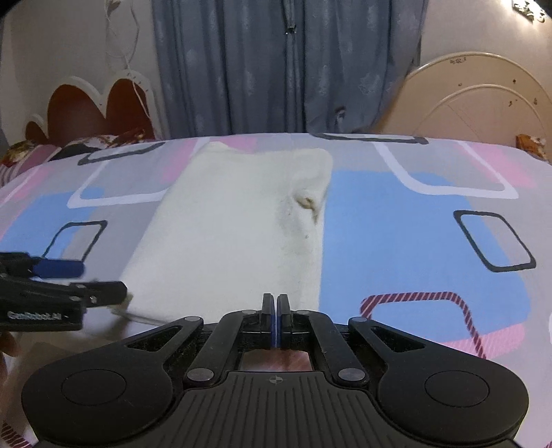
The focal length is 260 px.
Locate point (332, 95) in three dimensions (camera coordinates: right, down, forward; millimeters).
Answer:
(280, -714, 1098)

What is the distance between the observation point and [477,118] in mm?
1074

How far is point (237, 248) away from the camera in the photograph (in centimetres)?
21.9

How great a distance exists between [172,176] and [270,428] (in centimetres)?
40.5

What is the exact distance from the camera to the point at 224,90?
1.132m

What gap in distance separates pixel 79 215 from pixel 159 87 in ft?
3.997

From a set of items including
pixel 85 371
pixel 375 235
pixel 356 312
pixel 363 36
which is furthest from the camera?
pixel 363 36

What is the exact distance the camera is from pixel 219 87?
43.88 inches

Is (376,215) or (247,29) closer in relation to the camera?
(376,215)

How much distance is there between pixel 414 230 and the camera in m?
0.265

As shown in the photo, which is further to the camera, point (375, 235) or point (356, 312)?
point (375, 235)

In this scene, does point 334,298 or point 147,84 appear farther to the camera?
point 147,84

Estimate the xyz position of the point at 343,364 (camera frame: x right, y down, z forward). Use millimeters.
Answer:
(18, 33, 61)

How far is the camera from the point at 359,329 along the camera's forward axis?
8.2 cm

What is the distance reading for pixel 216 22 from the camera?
2.885ft

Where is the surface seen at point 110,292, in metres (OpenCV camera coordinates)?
(-0.119, 0.038, 0.154)

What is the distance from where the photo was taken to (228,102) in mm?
1184

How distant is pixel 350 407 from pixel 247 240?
0.188 metres

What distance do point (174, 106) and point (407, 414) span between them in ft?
4.938

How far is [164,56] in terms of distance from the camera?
99.6 centimetres

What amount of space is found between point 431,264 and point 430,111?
1.361m

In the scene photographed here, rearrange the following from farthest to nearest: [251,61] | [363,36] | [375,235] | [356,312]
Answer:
[251,61] > [363,36] > [375,235] > [356,312]

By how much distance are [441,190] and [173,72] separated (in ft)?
4.437
